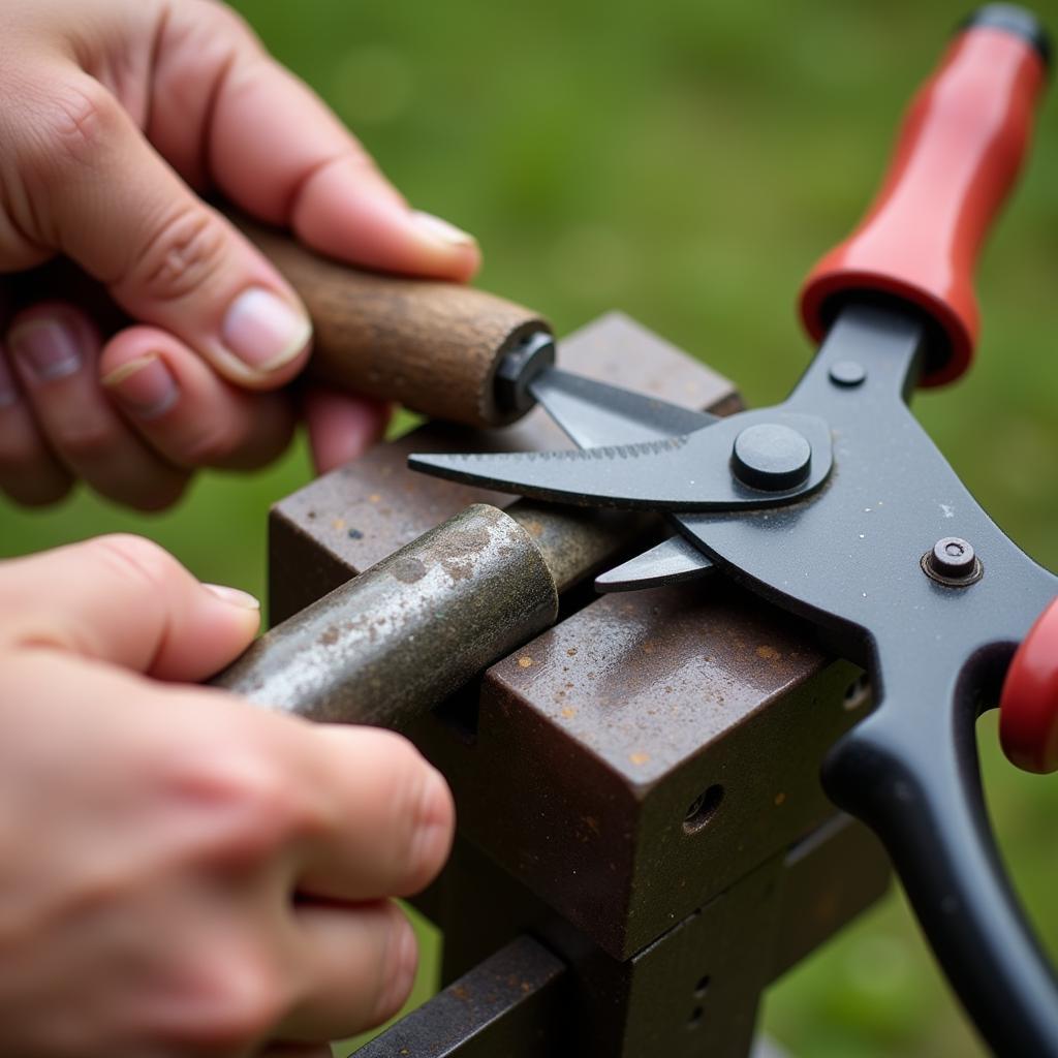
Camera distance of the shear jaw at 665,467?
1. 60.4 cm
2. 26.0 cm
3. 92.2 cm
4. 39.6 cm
4

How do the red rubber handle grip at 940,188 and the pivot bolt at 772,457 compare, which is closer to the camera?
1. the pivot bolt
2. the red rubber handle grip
1

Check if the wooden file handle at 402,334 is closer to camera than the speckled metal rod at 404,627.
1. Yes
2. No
2

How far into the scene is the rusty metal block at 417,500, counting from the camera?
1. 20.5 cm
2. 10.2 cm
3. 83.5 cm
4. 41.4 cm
4

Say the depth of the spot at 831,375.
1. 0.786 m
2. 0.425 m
2

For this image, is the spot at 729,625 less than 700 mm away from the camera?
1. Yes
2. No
1

